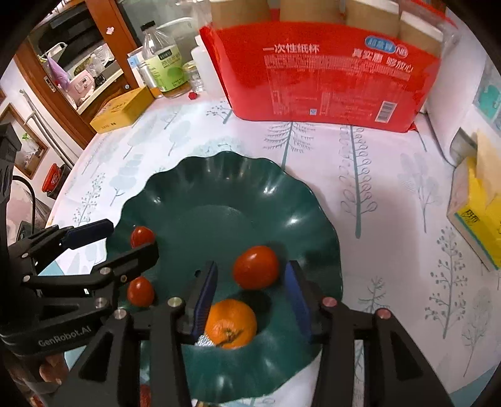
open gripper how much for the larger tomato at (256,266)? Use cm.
Around 3.7 cm, I'd say.

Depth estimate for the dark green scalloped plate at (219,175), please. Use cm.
Close to 19.4 cm.

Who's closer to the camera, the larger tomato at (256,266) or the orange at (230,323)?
Looks like the orange.

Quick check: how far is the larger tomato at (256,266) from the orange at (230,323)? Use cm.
Close to 4.5 cm.

